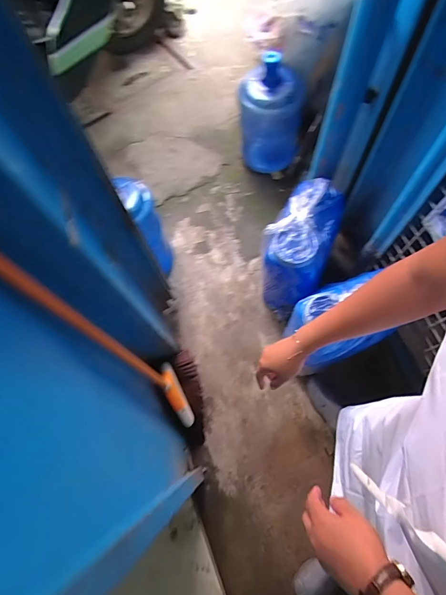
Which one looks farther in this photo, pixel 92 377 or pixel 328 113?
pixel 328 113

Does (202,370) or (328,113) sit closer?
(328,113)

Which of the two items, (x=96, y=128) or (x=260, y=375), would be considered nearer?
(x=260, y=375)

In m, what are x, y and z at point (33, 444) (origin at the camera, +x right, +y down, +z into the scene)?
(-0.344, 0.266, 0.678)

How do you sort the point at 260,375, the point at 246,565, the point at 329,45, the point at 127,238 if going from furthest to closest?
the point at 329,45, the point at 246,565, the point at 127,238, the point at 260,375

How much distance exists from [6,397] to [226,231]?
41.17 inches

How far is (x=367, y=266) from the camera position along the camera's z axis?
1.24 m

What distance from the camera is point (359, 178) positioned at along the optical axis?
1079 millimetres

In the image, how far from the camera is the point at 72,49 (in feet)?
4.45

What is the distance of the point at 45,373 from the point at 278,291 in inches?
29.61

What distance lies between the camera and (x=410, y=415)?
2.138 feet

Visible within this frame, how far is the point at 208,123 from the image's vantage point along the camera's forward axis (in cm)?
170.5

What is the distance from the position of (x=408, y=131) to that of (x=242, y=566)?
131.0 centimetres

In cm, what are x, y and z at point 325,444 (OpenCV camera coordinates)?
(33.7, 48.5, 122.5)

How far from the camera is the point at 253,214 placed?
1.51 metres

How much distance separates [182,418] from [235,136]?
49.99 inches

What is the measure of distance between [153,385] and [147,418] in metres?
0.09

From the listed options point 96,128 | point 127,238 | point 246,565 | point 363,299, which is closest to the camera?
point 363,299

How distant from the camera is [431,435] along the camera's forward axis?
30.9cm

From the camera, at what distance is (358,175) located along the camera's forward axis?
1067mm

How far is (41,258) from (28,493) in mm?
420

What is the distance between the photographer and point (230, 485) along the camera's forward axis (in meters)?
1.20

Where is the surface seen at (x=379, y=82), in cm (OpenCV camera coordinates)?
(39.4, -54.1, 90.8)
